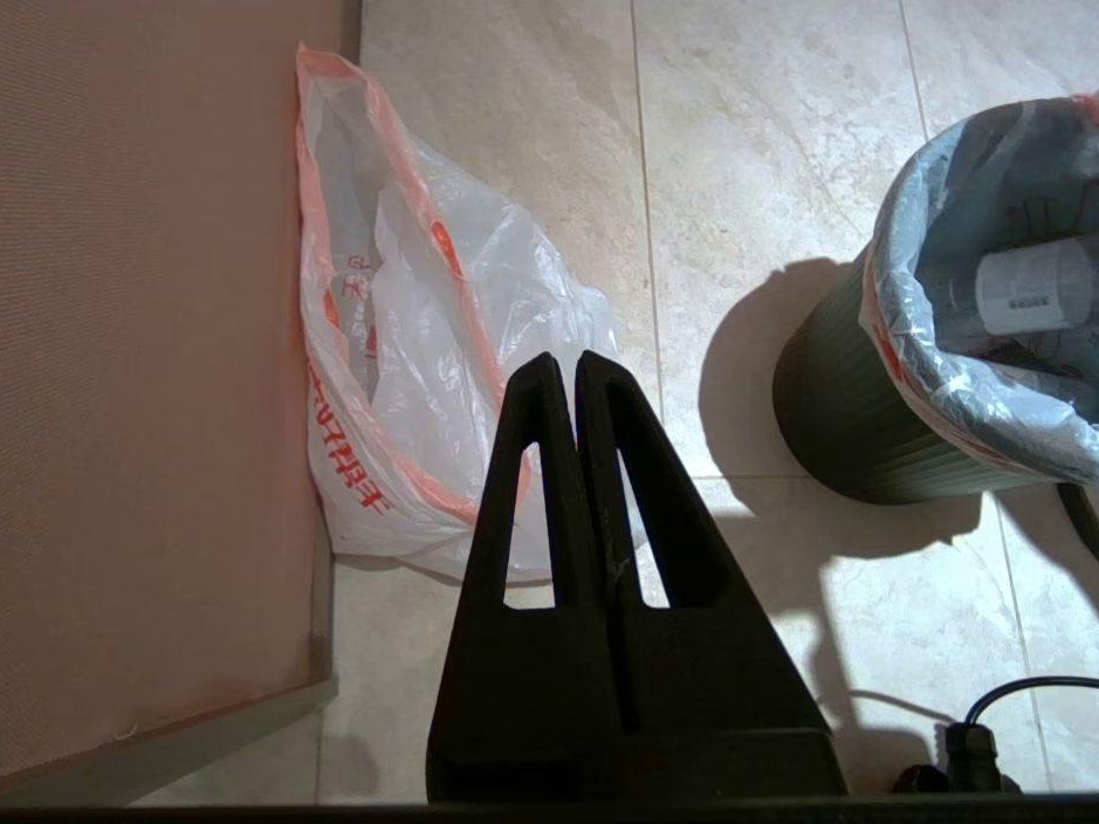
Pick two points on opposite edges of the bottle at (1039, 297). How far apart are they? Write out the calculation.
Physical size ≈ 6.0 cm
Endpoints: (1034, 244), (1043, 330)
Apparent size = √((1043 − 1034)² + (330 − 244)²) = 86 px
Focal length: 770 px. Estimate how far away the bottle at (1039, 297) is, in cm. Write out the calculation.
Depth = focal length × physical size ÷ apparent size = 770 × 6.0 ÷ 86 = 53.7 cm
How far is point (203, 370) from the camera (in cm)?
36.5
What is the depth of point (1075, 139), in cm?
48.5
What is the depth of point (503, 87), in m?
0.853
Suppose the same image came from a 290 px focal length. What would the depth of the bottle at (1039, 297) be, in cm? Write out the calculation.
Depth = focal length × physical size ÷ apparent size = 290 × 6.0 ÷ 86 = 20.2 cm
